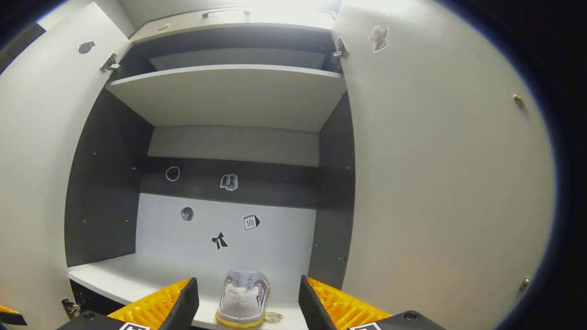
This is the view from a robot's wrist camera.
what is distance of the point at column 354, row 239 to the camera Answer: 24.5 centimeters
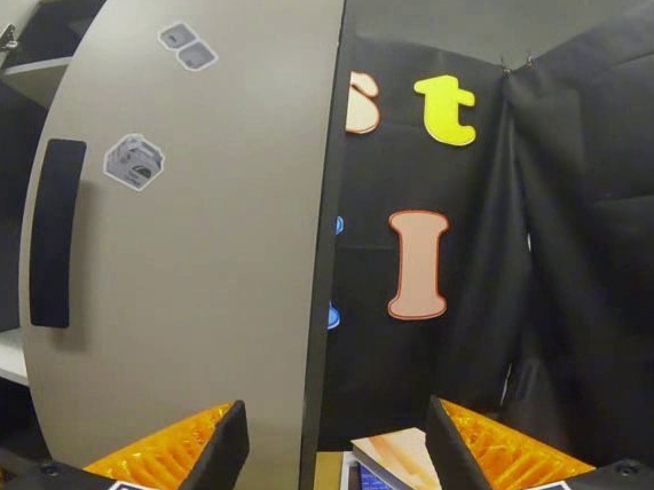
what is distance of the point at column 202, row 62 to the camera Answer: 29.6 centimeters
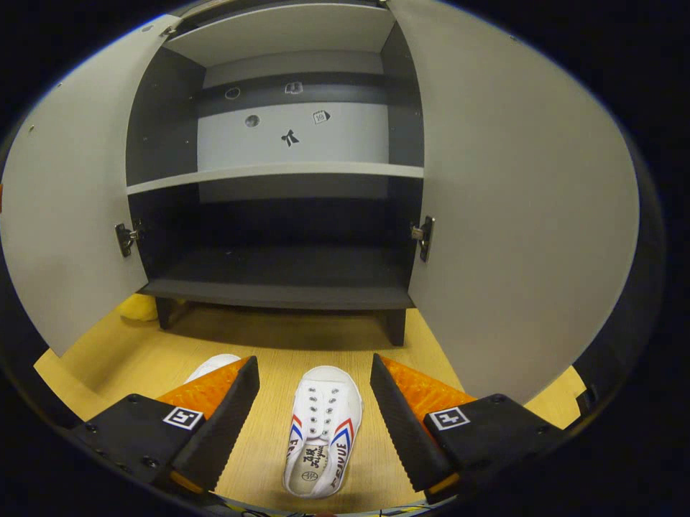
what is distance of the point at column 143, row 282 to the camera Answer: 28.4 centimeters
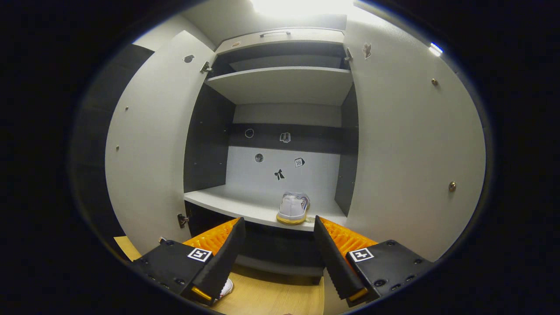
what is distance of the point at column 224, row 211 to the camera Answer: 30.7 centimeters
